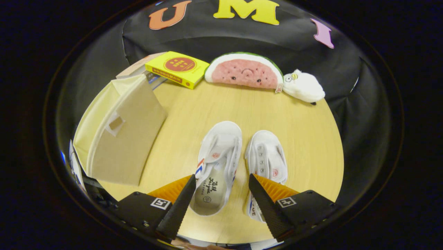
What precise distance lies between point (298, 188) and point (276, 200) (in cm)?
23.4

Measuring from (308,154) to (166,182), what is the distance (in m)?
0.410

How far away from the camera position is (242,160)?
0.249 metres

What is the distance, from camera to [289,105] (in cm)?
38.2

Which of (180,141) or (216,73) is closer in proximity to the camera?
(180,141)

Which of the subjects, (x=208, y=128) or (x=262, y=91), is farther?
(x=262, y=91)

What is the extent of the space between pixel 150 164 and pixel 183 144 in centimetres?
11.1

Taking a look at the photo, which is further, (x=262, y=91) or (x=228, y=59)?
(x=262, y=91)

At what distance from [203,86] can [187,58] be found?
0.657 ft

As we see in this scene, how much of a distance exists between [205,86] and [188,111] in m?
0.155

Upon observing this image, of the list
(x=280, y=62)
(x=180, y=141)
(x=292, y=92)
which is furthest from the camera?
(x=280, y=62)

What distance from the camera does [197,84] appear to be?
41.1cm

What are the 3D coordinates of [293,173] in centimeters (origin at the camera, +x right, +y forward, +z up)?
(18.4, 23.0, -14.4)

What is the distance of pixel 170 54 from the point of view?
0.380m

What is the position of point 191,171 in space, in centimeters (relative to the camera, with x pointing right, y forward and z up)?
(-7.5, 22.6, -11.5)

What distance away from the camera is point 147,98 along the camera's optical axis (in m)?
0.203

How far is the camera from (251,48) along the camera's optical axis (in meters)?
0.461

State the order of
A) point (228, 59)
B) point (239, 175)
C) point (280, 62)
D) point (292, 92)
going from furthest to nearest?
point (280, 62)
point (292, 92)
point (228, 59)
point (239, 175)

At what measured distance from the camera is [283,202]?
0.061 metres

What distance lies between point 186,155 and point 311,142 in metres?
0.393

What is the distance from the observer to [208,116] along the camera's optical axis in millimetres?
320

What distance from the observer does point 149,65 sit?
304 mm

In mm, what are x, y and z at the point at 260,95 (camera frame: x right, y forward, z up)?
(137, 398, 138)
